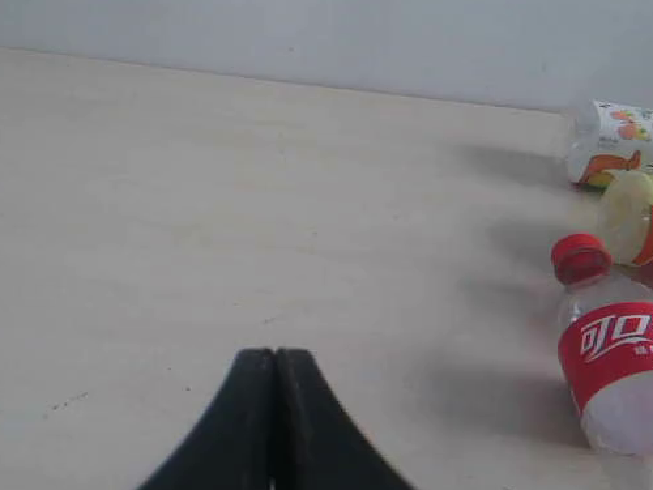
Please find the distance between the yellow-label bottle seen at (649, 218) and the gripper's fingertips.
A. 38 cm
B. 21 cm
A

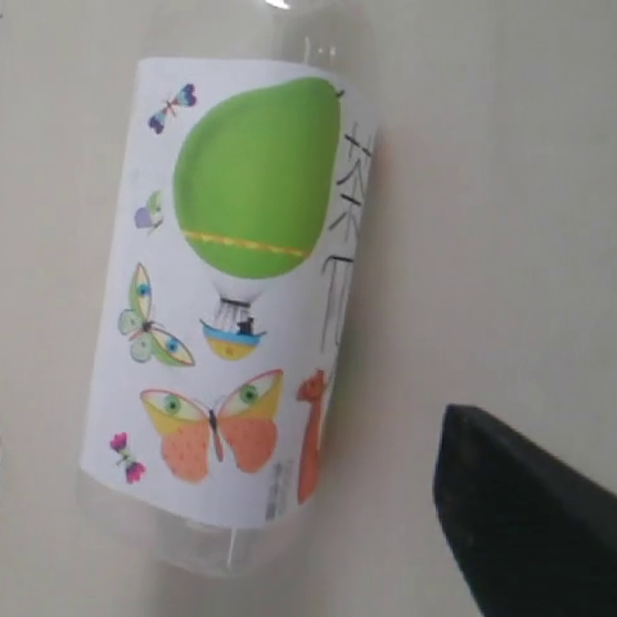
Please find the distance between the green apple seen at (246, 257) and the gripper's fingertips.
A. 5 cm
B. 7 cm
A

